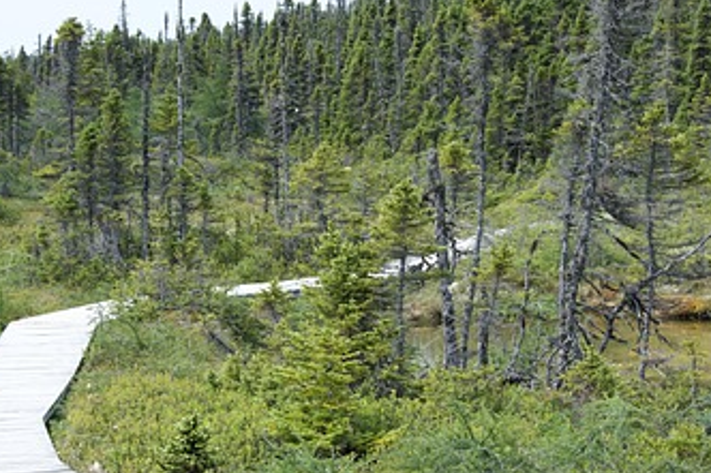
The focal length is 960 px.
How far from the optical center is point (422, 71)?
62.8 m

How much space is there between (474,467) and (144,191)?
19.4 m

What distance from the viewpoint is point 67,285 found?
23.3 m

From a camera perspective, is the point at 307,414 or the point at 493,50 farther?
the point at 493,50

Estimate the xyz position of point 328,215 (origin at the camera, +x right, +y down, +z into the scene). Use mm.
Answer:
(-776, -626, 28485)

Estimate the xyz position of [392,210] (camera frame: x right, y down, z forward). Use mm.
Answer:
(647, -435, 16345)

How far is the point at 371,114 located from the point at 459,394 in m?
56.7

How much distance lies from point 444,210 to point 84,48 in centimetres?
2472

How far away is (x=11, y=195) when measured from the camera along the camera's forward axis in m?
45.6

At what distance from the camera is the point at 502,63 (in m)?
19.0

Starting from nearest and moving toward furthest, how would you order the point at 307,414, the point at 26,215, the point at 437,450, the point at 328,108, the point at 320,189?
the point at 437,450, the point at 307,414, the point at 320,189, the point at 26,215, the point at 328,108

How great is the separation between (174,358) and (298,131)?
52.9 meters

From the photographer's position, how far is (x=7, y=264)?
25444mm

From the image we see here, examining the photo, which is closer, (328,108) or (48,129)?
(48,129)

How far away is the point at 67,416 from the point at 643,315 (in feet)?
33.2

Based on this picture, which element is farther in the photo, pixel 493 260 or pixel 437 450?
pixel 493 260

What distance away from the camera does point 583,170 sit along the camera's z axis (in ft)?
52.9

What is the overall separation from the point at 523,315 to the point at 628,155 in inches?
144

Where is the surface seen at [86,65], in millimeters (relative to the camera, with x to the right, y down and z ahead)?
(-9935, -6338, 36454)

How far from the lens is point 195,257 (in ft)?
75.8

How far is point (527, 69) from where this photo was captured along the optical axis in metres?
56.6

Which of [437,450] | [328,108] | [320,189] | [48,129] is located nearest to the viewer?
[437,450]

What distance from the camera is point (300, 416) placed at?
11.6 metres
